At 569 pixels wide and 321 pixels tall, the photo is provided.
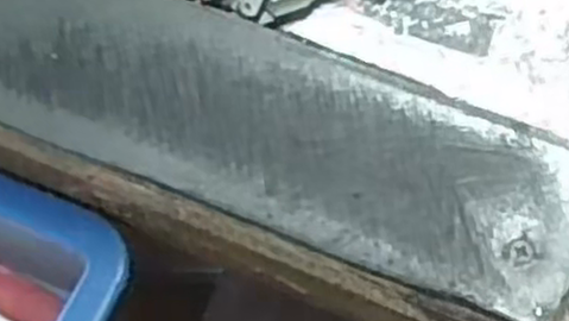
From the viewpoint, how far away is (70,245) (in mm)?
306

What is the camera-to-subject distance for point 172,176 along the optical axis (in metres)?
0.255

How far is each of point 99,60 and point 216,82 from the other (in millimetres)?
38

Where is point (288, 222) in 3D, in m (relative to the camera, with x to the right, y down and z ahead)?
(0.001, 0.017, 0.248)

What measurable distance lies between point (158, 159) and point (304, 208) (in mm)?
45

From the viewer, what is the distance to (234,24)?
0.279 metres

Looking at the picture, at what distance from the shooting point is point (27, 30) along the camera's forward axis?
28.4 centimetres

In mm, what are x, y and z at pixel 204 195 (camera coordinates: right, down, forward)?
(-22, 10, 252)

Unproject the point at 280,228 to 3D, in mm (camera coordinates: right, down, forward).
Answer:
(-1, 19, 247)

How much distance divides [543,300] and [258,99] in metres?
0.100

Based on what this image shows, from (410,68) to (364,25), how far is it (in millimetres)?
22

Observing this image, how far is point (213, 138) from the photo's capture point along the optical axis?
26.1 centimetres

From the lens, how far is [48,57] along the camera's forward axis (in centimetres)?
27.9

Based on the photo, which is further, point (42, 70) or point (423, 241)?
point (42, 70)

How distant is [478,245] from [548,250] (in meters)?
0.019

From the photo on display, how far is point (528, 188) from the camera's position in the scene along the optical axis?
0.247 m

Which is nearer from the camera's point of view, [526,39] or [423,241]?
[423,241]

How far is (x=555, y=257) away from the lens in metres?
0.238

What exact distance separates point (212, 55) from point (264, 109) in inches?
1.01

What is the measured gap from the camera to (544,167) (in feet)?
0.819
